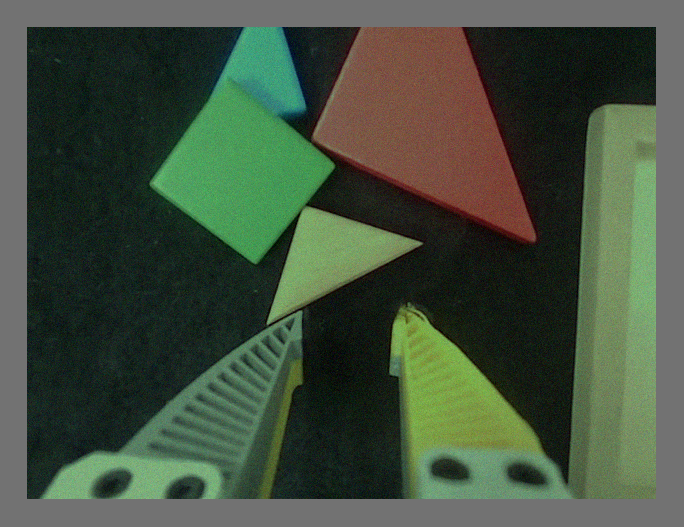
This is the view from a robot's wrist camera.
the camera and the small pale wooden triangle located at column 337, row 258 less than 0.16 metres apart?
Yep.
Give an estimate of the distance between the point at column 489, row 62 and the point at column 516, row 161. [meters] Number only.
0.029
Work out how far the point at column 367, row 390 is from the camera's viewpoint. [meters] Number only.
0.132
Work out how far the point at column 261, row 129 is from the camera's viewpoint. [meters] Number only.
0.117
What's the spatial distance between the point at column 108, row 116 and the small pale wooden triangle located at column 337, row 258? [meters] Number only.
0.078
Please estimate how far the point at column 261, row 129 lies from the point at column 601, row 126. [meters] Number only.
0.093
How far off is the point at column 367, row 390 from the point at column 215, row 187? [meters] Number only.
0.072
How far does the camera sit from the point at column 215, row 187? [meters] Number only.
0.119
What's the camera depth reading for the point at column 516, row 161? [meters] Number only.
0.130
